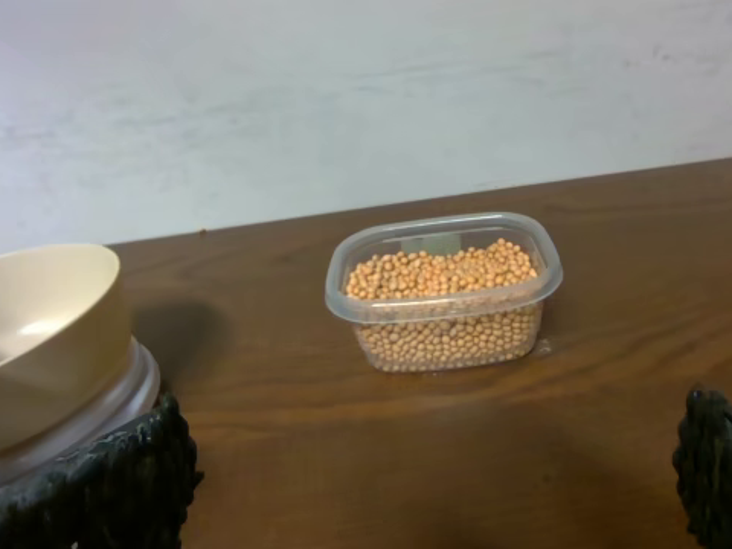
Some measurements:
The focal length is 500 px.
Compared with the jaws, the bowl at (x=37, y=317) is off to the left.
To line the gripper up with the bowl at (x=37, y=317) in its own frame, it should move 0.299m left and 0.116m down.
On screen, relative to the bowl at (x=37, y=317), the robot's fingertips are lower.
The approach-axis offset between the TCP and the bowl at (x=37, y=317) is 0.252m.
